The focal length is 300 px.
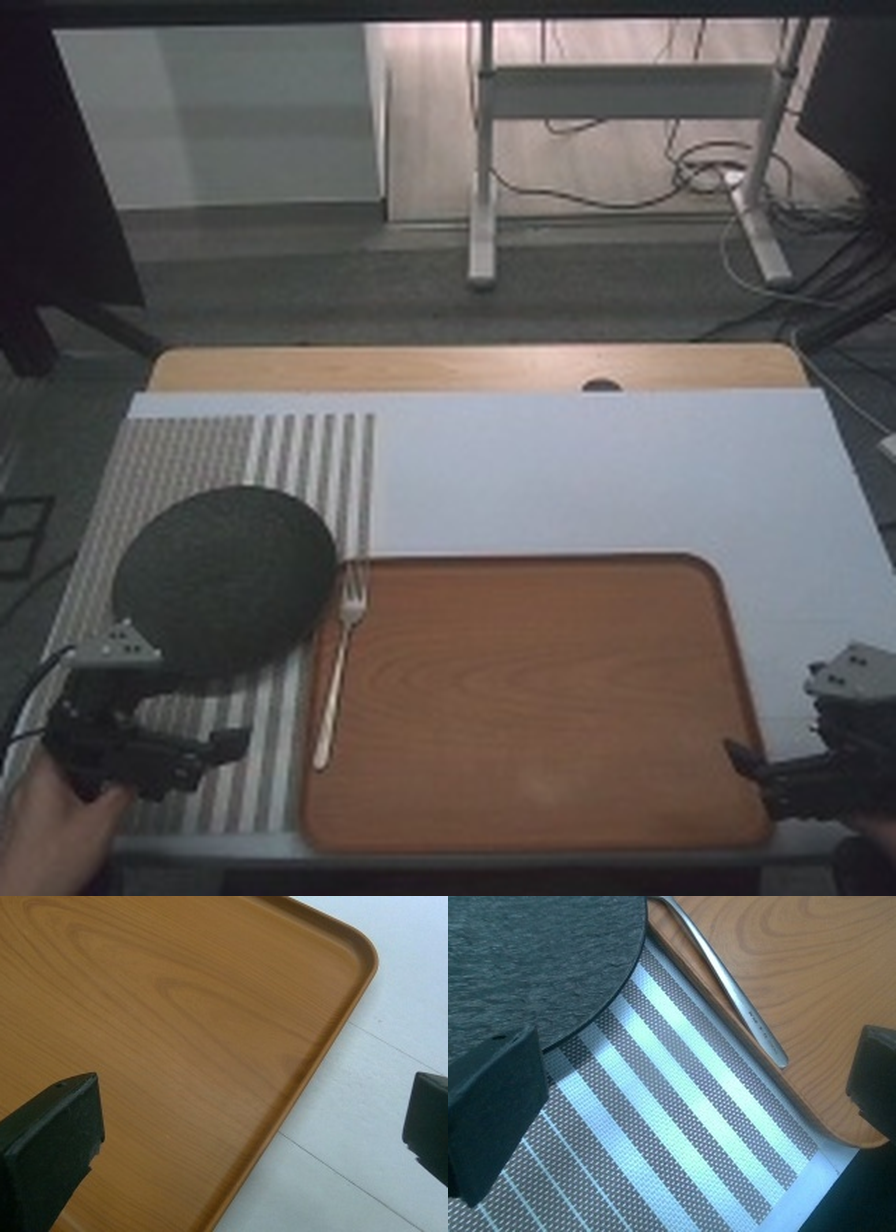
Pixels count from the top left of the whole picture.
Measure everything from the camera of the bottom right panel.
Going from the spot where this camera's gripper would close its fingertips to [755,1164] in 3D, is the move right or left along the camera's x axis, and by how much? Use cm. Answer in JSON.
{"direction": "right", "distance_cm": 3.6}

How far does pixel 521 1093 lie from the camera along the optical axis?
0.244 feet

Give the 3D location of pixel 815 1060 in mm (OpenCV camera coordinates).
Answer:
(88, -2, 183)

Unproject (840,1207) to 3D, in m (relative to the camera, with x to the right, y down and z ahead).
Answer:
(0.087, 0.074, 0.154)

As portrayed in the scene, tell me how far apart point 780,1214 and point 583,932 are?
0.575 feet

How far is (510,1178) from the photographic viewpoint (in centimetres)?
12.7

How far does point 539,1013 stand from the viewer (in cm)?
13.7

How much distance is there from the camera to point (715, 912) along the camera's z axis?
8.19 inches

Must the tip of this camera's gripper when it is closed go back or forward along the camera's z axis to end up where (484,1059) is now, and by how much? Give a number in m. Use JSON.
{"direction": "back", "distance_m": 0.043}

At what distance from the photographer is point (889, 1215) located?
0.16m

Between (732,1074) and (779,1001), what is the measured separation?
62 millimetres

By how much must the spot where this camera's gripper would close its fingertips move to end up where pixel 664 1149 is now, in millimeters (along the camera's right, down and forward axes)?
(-10, 46, 38)

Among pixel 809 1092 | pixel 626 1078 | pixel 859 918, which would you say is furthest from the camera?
pixel 859 918

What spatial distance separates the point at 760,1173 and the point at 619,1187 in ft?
0.23

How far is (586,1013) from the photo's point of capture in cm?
13.7

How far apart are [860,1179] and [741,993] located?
12.4cm

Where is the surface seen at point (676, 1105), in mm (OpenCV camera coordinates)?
(3, 21, 155)

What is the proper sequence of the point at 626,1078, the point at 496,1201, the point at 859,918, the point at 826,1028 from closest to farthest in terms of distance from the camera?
the point at 496,1201, the point at 626,1078, the point at 826,1028, the point at 859,918

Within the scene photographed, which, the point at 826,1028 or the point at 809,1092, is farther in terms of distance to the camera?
the point at 826,1028

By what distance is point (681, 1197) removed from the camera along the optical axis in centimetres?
14.0

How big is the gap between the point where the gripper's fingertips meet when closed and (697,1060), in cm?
6.0

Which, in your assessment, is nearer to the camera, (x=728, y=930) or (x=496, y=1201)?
(x=496, y=1201)

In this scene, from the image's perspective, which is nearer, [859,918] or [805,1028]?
[805,1028]

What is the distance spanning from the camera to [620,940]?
15.9 centimetres

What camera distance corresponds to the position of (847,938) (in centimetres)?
23.2

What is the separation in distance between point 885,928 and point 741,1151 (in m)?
0.23

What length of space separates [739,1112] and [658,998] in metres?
0.08
